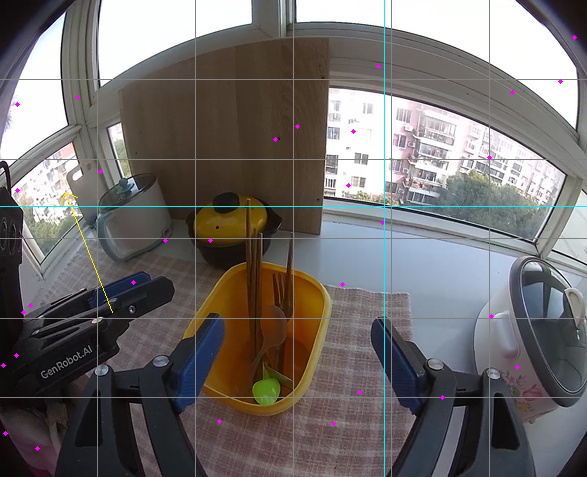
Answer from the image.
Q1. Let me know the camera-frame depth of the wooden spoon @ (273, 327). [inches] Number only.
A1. 8.9

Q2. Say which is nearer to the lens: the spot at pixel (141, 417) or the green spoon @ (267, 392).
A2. green spoon @ (267, 392)

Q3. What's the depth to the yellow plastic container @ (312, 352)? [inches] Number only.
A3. 6.7

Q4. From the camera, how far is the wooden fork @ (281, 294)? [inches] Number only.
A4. 9.5

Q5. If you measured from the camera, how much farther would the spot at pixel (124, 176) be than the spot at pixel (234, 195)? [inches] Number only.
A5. 10.6

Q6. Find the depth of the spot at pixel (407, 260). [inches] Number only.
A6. 17.3

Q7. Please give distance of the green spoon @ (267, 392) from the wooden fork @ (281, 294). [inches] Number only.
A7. 4.2

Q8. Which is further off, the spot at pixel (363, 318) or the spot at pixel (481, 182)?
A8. spot at pixel (481, 182)

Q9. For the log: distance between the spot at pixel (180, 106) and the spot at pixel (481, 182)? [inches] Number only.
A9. 29.2

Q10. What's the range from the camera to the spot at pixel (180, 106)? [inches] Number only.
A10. 14.4

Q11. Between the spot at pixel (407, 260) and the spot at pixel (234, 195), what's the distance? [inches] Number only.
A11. 14.6

